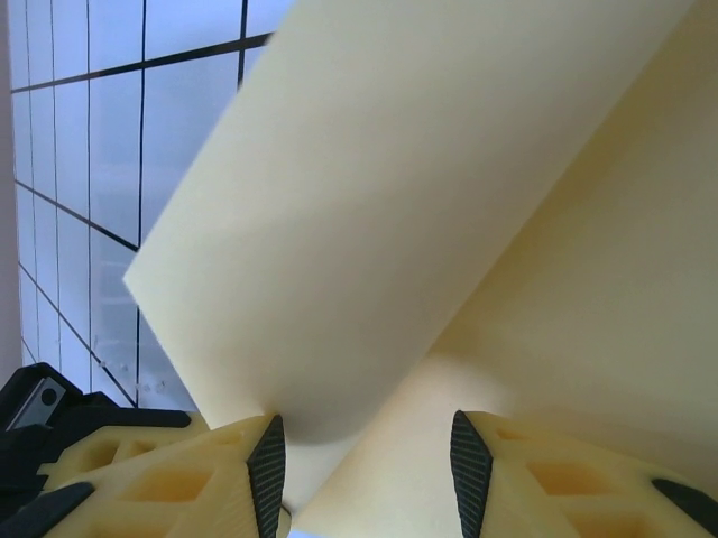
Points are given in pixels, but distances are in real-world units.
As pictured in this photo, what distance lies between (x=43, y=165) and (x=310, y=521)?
0.431 meters

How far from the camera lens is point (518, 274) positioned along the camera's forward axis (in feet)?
0.314

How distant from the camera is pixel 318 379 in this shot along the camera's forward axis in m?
0.106

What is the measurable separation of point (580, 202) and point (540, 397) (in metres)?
0.041

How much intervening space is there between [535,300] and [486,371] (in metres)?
0.021

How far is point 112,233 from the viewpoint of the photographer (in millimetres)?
286

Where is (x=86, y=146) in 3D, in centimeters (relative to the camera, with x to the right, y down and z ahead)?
(-19.3, -9.1, 31.2)

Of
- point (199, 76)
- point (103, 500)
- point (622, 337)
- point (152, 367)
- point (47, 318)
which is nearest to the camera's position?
point (103, 500)

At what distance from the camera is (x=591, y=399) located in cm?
8.7

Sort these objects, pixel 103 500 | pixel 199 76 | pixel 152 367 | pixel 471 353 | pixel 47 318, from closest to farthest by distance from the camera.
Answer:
pixel 103 500, pixel 471 353, pixel 199 76, pixel 152 367, pixel 47 318

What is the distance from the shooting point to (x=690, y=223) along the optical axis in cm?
7.4

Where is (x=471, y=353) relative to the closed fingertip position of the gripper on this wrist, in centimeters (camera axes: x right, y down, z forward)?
(2.5, -1.5, 1.2)

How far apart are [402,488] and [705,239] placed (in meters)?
0.095

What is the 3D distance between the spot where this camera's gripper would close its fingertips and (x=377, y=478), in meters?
0.045

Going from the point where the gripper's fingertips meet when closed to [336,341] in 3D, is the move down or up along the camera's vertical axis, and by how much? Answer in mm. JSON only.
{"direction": "up", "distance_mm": 19}

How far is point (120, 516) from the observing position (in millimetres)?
58

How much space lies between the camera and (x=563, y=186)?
0.088 meters

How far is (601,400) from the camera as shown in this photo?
0.085 metres

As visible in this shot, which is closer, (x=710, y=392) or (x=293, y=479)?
(x=710, y=392)

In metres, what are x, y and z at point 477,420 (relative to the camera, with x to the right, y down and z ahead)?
(0.022, 0.027, 0.082)

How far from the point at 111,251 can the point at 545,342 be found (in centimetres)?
28.4

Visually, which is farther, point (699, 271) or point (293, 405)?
point (293, 405)

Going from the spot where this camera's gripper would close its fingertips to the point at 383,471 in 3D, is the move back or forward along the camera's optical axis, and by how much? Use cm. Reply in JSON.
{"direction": "forward", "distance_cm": 3.5}

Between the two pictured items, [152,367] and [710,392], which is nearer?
[710,392]

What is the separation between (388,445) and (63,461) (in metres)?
0.093

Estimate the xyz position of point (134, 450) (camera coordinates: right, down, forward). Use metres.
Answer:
(-0.066, 0.052, 0.129)

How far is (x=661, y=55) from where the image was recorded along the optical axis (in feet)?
0.245
